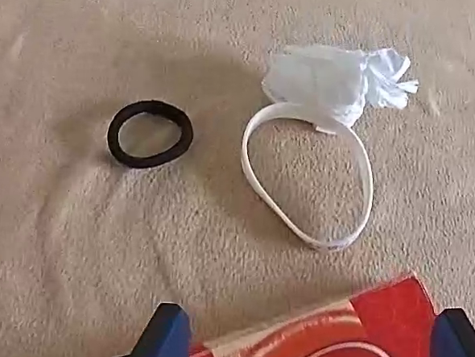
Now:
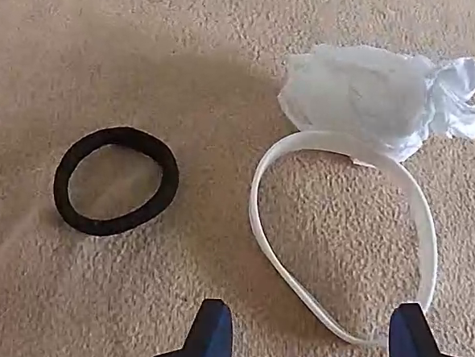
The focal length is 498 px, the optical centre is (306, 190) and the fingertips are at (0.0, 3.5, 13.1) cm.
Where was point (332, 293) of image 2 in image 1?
[299, 214]
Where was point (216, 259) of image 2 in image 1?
[218, 188]
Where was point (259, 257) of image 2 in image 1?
[248, 188]
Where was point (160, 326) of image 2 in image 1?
[179, 229]
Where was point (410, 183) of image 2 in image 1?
[357, 143]
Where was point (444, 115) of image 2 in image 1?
[375, 90]
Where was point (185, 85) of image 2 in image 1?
[197, 74]
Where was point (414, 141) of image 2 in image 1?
[355, 109]
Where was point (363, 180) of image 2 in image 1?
[323, 142]
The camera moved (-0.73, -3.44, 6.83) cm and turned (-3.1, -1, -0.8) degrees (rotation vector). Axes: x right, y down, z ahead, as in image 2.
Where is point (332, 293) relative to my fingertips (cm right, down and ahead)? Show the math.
Match in image 1: (299, 214)
Lens distortion: small
Without the rotation = (299, 214) rotated by (3.1, 1, 0.8) degrees = (308, 187)
Shift in y = 187 - 293 = -106 px
Pixels from centre = 187 - 190 = -3 px
Depth = (focal length * move down - pixels from centre * move ahead) / shift = (498 * (-3.44) - (-3) * 6.83) / (-106) = (-1713.12 - (-20.49)) / (-106) = -1692.63 / (-106) = 16.0 cm
Right of the camera = (x - centre x) * depth / focal length = (332 - 306) * 16.0 / 498 = 0.8 cm
Down from the camera = (y - centre y) * depth / focal length = (293 - 190) * 16.0 / 498 = 3.3 cm
From the fingertips = (right, down, depth) - fingertips = (0.8, 3.3, 16.0) - (0.0, 3.5, 13.1) = (0.8, -0.2, 2.9) cm
Between the fingers? no
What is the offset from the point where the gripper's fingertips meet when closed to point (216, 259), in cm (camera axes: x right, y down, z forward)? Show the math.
Match in image 1: (218, 188)
Lens distortion: small
Without the rotation = (218, 188) rotated by (3.1, 1, 0.8) degrees = (227, 160)
Shift in y = 160 - 259 = -99 px
Pixels from centre = 160 - 190 = -30 px
Depth = (focal length * move down - pixels from centre * move ahead) / shift = (498 * (-3.44) - (-30) * 6.83) / (-99) = (-1713.12 - (-204.9)) / (-99) = -1508.22 / (-99) = 15.2 cm
Right of the camera = (x - centre x) * depth / focal length = (216 - 306) * 15.2 / 498 = -2.7 cm
Down from the camera = (y - centre y) * depth / focal length = (259 - 190) * 15.2 / 498 = 2.1 cm
From the fingertips = (right, down, depth) - fingertips = (-2.7, 2.1, 15.2) - (0.0, 3.5, 13.1) = (-2.7, -1.4, 2.1) cm
Between the fingers? no
